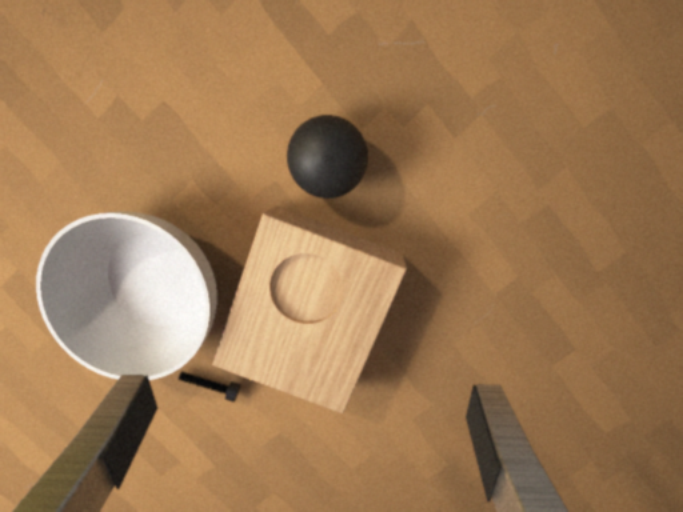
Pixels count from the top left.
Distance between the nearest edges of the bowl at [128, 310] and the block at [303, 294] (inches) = 0.3
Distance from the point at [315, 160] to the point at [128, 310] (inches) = 5.8
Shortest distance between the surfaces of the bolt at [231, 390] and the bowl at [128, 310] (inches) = 0.9
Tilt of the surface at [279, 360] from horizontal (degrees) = 0
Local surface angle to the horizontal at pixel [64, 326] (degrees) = 85
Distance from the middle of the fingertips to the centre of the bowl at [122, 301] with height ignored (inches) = 4.2
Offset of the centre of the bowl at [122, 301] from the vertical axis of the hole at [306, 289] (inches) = 3.6
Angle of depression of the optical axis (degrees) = 75
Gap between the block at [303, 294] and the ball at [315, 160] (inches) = 0.6
